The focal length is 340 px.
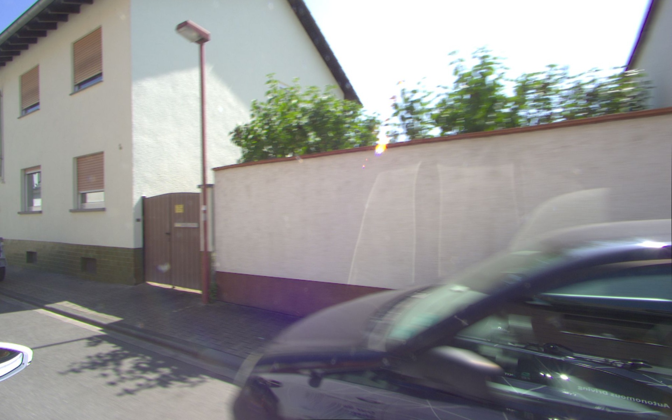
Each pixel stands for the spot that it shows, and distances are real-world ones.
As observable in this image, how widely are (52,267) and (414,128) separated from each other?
34.1 ft

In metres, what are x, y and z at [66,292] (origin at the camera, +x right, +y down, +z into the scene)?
(-5.44, 1.47, 6.93)

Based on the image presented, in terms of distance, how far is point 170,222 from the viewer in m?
6.87

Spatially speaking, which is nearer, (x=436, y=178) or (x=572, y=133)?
(x=572, y=133)

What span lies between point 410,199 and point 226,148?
21.5ft

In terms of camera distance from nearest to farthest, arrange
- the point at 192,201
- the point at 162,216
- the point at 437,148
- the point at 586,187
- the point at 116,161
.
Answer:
the point at 586,187 → the point at 437,148 → the point at 192,201 → the point at 162,216 → the point at 116,161

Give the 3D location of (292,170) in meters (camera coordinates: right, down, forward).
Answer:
(-0.64, -0.64, 5.03)

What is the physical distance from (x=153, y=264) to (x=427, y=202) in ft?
19.4

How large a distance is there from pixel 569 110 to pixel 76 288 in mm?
9094

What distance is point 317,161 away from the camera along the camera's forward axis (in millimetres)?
4818

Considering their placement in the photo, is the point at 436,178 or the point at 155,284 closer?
the point at 436,178

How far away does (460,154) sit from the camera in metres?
3.85

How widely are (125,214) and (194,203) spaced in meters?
2.13

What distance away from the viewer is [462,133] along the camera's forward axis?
4.46 meters

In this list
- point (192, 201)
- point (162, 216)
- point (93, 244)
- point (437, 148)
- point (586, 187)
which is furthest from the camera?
point (93, 244)

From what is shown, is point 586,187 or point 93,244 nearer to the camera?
point 586,187

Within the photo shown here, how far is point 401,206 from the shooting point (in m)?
4.18

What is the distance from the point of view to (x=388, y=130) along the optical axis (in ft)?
16.0

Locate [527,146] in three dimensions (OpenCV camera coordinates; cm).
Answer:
(195, -68, 351)

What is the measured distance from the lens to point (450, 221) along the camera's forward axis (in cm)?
389

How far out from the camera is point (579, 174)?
3.29m

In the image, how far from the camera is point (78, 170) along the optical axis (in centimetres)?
873

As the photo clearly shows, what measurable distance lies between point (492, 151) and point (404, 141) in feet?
3.54
